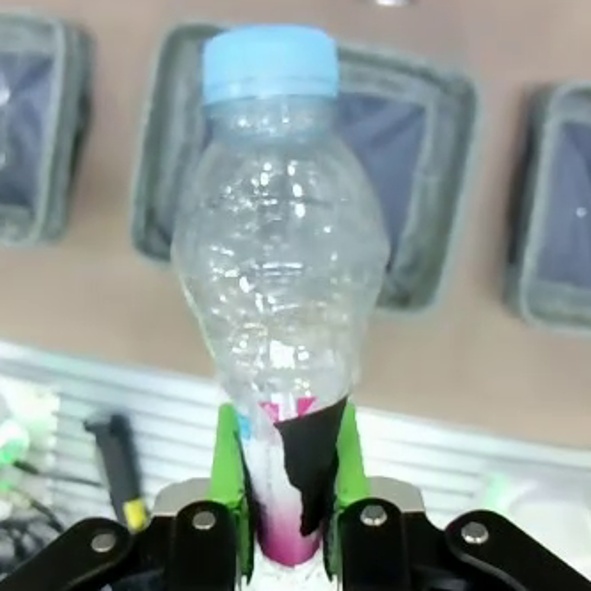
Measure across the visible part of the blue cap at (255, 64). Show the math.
Real size: about 3.0 cm
Edge pixels: (202, 66), (337, 62)
Size in pixels = sqrt((337 - 202)^2 + (66 - 62)^2) = 135 px
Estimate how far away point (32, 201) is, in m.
0.652
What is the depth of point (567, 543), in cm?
67.8
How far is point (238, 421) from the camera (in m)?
0.132
